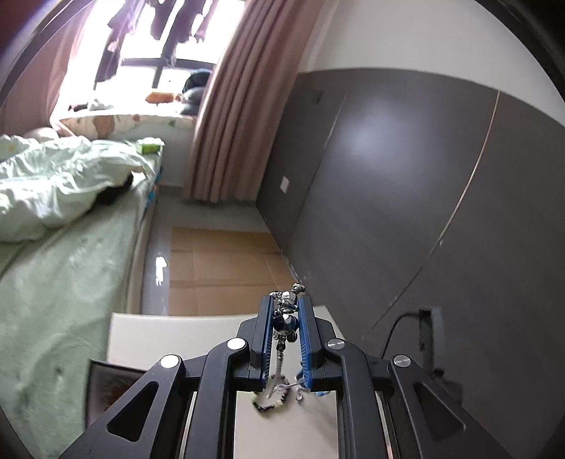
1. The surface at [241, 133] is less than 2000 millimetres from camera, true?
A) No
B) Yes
B) Yes
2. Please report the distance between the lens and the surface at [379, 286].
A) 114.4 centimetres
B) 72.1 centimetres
B) 72.1 centimetres
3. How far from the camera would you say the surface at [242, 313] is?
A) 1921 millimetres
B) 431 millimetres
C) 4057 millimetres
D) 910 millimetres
D) 910 millimetres
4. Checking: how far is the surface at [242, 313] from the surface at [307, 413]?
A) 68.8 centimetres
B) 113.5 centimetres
A) 68.8 centimetres
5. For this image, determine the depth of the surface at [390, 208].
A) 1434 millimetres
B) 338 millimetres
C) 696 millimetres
C) 696 millimetres
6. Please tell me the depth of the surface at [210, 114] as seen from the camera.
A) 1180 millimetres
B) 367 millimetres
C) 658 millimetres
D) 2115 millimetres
A) 1180 millimetres
